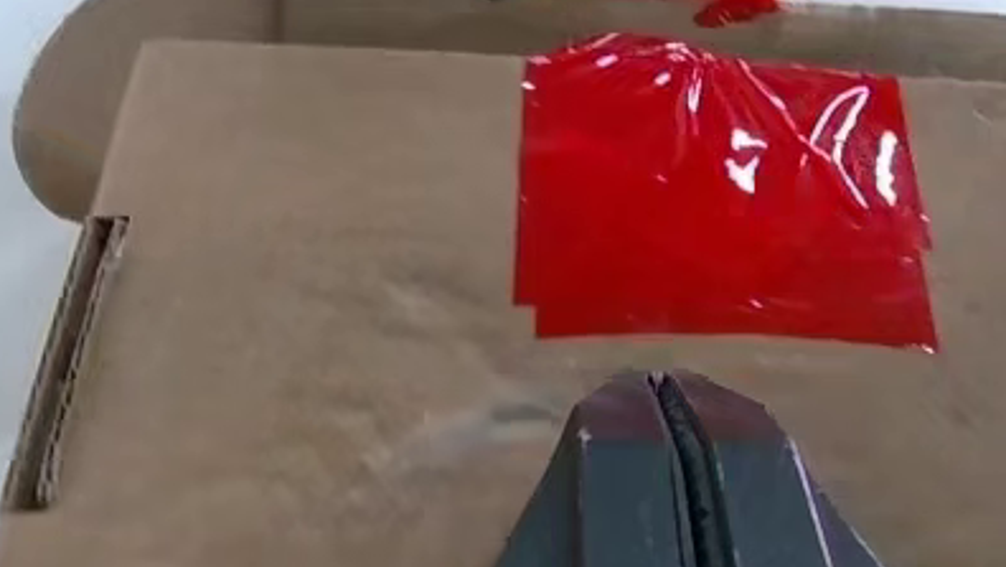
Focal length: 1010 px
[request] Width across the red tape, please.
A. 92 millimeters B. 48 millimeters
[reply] B. 48 millimeters
